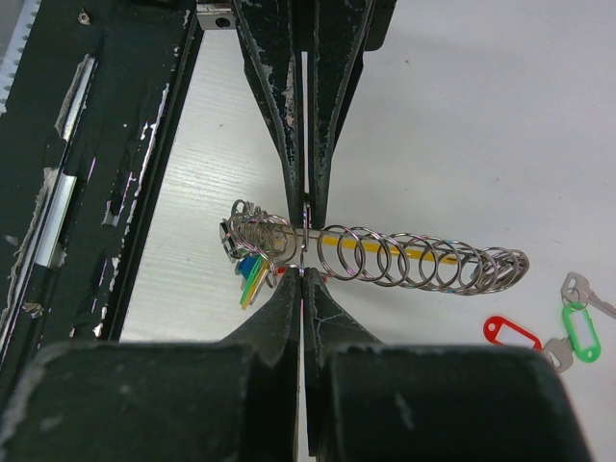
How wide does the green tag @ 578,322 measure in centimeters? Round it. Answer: about 2 centimeters
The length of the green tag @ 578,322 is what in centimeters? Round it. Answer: about 5 centimeters
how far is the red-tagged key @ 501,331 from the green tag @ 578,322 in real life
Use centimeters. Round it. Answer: about 7 centimeters
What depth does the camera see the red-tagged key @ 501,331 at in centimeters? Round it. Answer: about 29 centimeters
